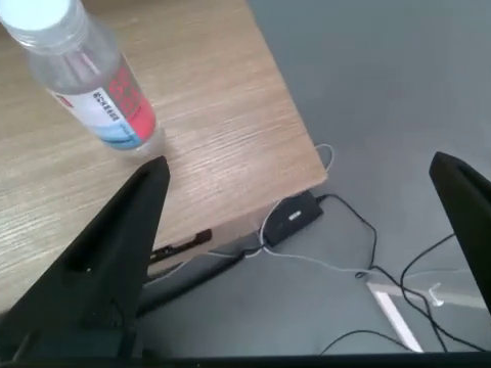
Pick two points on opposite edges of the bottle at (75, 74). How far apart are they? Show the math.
Actual size ≈ 5.5 cm
Edge pixels: (54, 96), (114, 36)
Size in the image = √((114 - 54)² + (96 - 36)²) = 85 px
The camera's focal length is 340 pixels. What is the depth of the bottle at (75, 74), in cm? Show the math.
Depth = focal length · actual size / size in the image = 340 · 5.5 / 85 = 22.0 cm
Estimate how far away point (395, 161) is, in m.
1.285
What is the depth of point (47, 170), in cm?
34.6
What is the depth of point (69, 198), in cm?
34.3
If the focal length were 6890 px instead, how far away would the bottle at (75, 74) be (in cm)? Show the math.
Depth = focal length · actual size / size in the image = 6890 · 5.5 / 85 = 445.8 cm
